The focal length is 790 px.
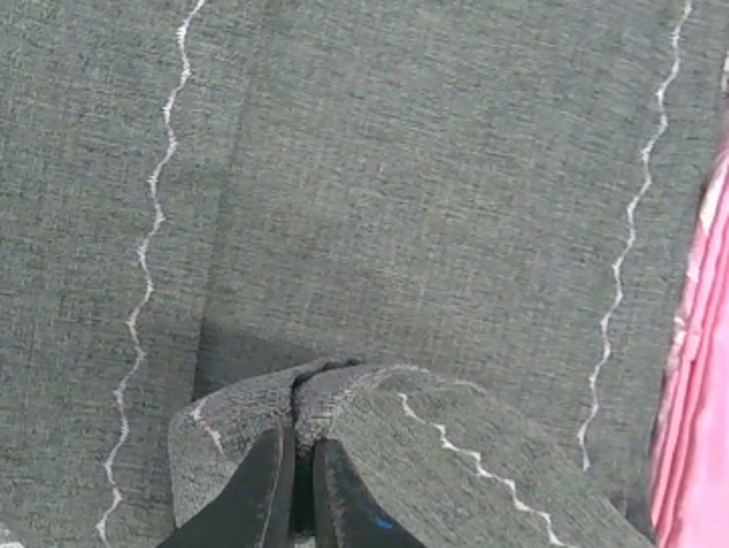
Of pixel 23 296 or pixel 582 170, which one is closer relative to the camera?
pixel 23 296

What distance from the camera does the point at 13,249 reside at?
233 millimetres

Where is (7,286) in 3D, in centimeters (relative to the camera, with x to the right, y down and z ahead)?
(-10.7, 0.3, 23.2)

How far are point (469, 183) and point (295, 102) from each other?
68 millimetres

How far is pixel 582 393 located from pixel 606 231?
6.3cm

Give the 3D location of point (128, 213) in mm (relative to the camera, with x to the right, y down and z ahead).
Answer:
(-73, -19, 244)

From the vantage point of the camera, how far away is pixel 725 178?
32.5 cm

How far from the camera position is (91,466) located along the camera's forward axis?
23.8cm

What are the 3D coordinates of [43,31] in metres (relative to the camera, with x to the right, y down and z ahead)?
(-0.094, -0.071, 0.234)

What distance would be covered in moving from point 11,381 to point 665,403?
248 millimetres

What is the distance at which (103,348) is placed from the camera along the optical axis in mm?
240

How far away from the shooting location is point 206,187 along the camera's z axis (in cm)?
25.3

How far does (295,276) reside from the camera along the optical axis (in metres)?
0.268

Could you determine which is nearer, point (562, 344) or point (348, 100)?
point (348, 100)

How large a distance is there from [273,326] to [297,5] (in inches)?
4.13

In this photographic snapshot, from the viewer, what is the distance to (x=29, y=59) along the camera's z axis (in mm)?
234

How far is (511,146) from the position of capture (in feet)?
0.968

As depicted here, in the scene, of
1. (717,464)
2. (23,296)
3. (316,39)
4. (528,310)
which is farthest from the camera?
(717,464)

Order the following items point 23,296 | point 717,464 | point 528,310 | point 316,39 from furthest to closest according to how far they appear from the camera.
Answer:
point 717,464 → point 528,310 → point 316,39 → point 23,296

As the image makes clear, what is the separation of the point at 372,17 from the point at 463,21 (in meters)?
0.034

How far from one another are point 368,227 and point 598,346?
0.346 ft

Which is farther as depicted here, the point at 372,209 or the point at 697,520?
the point at 697,520

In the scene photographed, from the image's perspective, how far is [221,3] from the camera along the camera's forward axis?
0.243 metres
